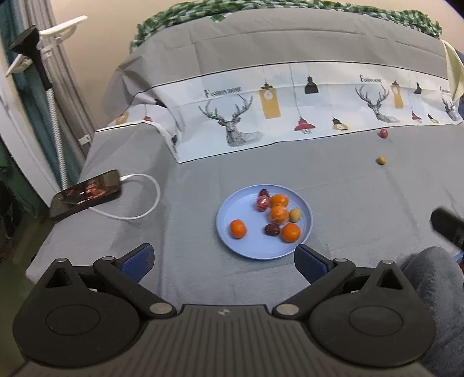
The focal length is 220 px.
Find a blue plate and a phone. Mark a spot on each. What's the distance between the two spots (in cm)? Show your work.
Blue plate: pixel (257, 245), depth ≈ 40.8 cm
Phone: pixel (100, 189), depth ≈ 34.7 cm
Offset in the image plane ≈ 30.9 cm
Depth offset = 40.8 - 34.7 = 6.1 cm
Distance = √(offset in the image plane² + depth offset²) = √(30.9² + 6.1²) = 31.5 cm
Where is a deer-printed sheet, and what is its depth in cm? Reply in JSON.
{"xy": [232, 110], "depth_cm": 70.3}
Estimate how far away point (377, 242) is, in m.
0.354
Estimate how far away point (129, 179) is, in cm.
38.9
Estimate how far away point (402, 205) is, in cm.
39.4
